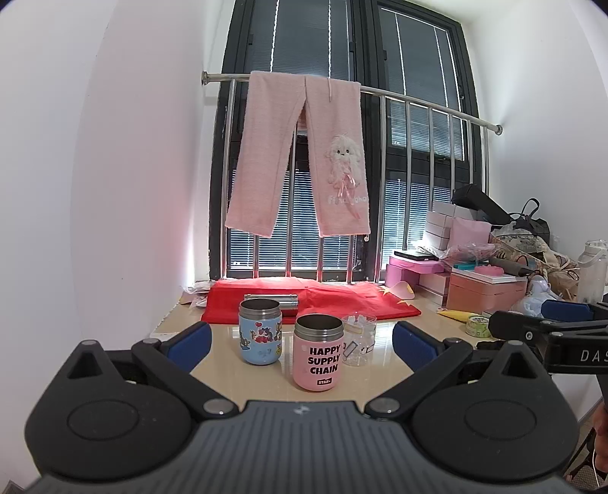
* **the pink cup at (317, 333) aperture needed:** 76 millimeters
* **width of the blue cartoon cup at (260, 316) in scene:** 77 millimeters
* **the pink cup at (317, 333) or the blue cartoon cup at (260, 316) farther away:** the blue cartoon cup
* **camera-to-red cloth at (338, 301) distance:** 899 millimeters
